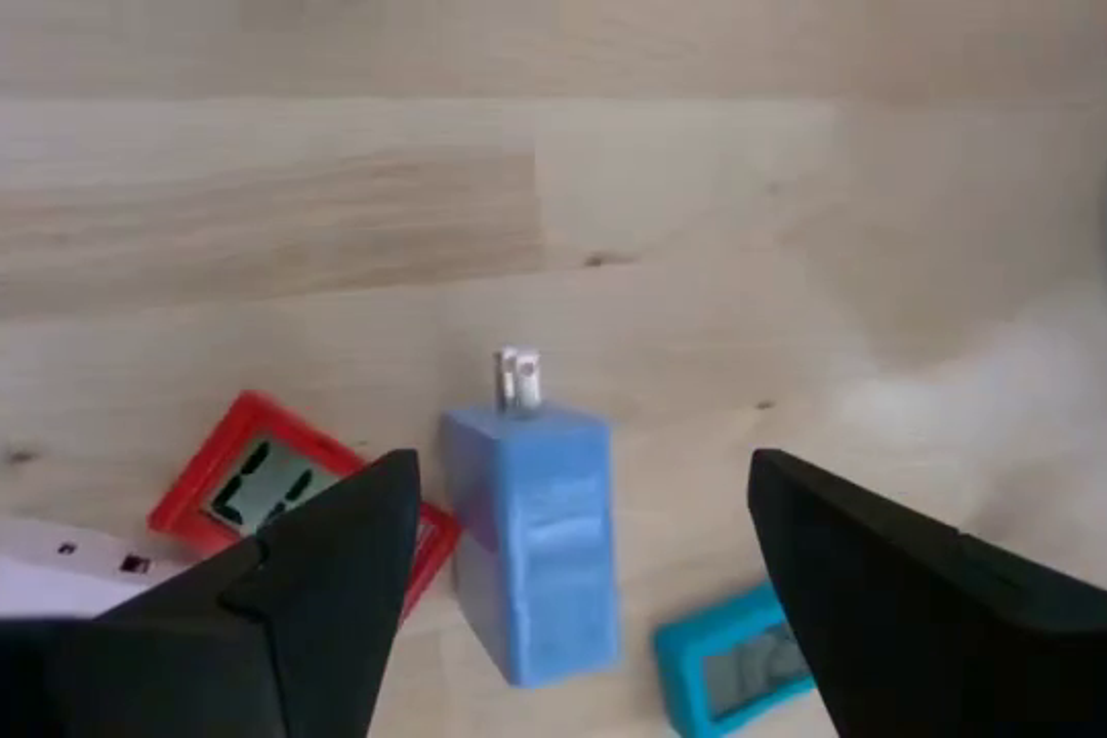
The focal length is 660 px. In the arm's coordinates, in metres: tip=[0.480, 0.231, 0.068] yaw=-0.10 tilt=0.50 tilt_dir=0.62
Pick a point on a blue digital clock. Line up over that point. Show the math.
Blue digital clock: at (732, 669)
Going straight down, the gripper lands at: (529, 454)
Error right in the image: about 0.080 m
Error up in the image: about -0.075 m
Image right, in the arm's axes = (cos(yaw), sin(yaw)) = (cos(-0.10), sin(-0.10)) = (0.995, -0.100)
Image up, in the arm's axes = (-sin(yaw), cos(yaw)) = (0.100, 0.995)
Move = error right * image right + error up * image up = 0.080 * (0.995, -0.100) + (-0.075) * (0.100, 0.995) = (0.072, -0.083) m
Target = tip + move = (0.480, 0.231) + (0.072, -0.083) = (0.552, 0.148) m
Length of the move = sqrt(0.072^2 + (-0.083)^2) = 0.110 m
Lined up before moving (within 0.02 m)? 0.110 >= 0.02, so no
